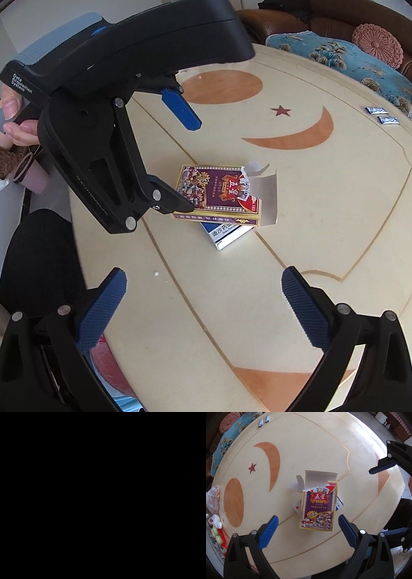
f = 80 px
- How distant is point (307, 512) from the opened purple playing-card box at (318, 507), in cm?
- 2.0 centimeters
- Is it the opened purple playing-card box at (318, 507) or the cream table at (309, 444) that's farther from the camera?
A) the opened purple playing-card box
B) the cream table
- B
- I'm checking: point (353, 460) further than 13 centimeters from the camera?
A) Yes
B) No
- A
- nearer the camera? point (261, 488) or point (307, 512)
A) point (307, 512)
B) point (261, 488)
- A
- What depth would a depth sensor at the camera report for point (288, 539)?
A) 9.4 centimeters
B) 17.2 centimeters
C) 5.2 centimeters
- B
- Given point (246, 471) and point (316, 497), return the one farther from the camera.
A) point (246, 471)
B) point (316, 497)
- A
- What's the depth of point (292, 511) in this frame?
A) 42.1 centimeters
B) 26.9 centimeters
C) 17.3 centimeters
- C
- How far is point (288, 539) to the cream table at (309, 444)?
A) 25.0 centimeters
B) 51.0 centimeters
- A
